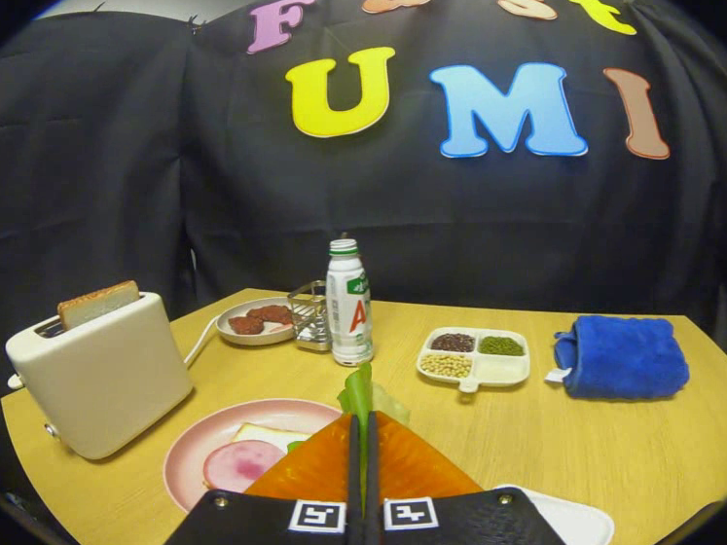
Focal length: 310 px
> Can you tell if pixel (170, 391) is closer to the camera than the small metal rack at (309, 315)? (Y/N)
Y
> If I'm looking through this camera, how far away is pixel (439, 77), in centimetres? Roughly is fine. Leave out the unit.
58
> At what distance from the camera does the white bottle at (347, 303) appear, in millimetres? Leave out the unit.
425
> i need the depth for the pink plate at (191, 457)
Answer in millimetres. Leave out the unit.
228
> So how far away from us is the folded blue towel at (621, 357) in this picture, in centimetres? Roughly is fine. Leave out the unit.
27
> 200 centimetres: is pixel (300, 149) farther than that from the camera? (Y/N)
N
